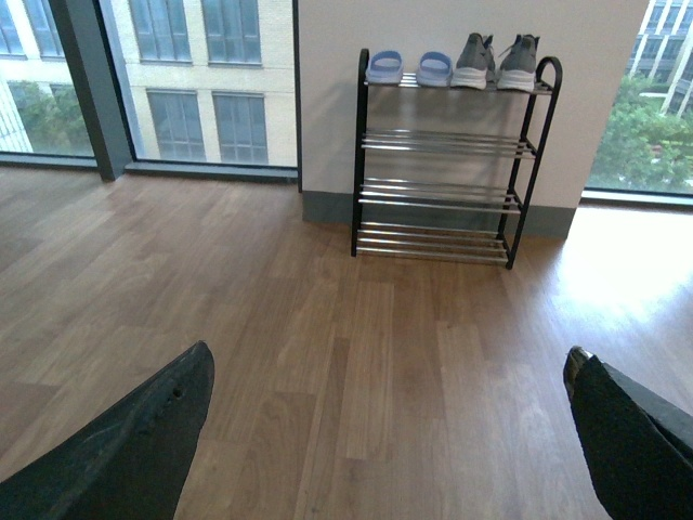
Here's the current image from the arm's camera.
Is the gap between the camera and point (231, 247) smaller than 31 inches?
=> No
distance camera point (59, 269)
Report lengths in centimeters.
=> 125.6
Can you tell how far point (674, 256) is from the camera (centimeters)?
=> 134.8
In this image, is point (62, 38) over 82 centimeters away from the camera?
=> Yes
